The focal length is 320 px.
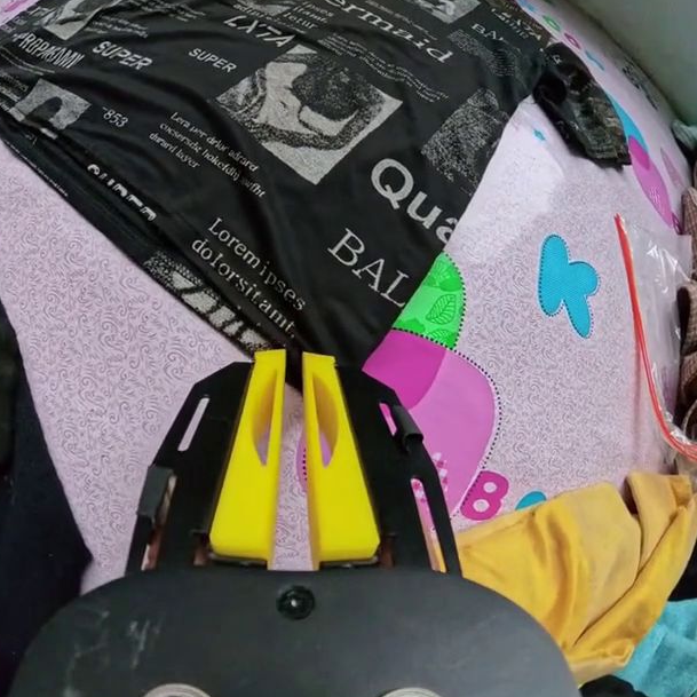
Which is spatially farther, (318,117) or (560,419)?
(560,419)

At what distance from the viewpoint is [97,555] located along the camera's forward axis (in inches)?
6.12

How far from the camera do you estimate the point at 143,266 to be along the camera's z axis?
0.590 feet

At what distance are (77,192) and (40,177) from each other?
0.164 feet

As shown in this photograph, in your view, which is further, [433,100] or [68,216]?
[433,100]

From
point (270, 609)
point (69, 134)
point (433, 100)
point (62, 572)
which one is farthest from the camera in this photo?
point (433, 100)

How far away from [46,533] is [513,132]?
0.539 m

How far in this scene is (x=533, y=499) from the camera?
0.800 feet

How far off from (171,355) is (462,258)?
0.728ft

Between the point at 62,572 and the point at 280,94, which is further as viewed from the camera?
the point at 280,94

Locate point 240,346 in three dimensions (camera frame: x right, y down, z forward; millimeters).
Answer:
(-68, -2, 194)

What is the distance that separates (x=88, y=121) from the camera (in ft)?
0.544

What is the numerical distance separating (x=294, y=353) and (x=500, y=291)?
6.76 inches

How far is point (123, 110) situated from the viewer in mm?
174

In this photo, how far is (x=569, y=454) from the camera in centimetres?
26.0

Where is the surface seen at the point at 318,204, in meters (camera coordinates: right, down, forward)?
(-0.018, -0.101, 0.211)

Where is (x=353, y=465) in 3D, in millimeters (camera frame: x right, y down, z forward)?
(2, 29, 77)

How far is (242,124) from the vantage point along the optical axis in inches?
7.85

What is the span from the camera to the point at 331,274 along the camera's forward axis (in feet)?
0.691

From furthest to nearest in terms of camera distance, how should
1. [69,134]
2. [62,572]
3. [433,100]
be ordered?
1. [433,100]
2. [69,134]
3. [62,572]

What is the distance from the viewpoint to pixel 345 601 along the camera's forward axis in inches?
1.72

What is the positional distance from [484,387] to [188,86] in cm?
33.9

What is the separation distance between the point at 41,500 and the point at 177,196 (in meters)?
0.240
